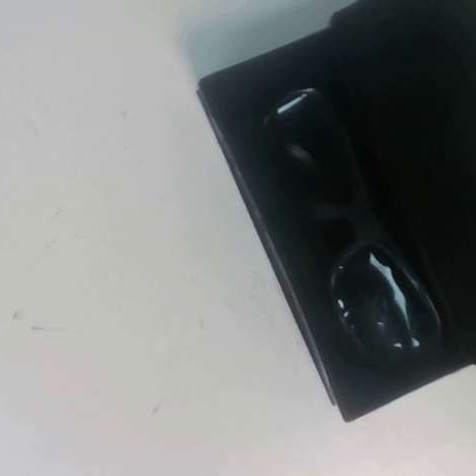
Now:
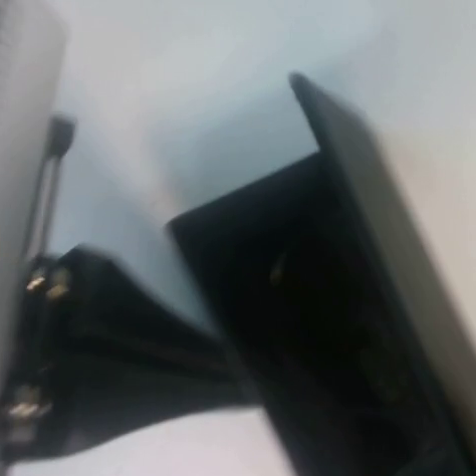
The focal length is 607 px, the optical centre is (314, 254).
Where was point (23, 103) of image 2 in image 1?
out of view
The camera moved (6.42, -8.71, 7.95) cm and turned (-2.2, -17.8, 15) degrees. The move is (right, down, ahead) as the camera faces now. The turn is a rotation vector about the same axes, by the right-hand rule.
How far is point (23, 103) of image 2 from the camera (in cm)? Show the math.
In image 1: out of view, so can't triangulate
Depth by eye ≈ 11.1 cm
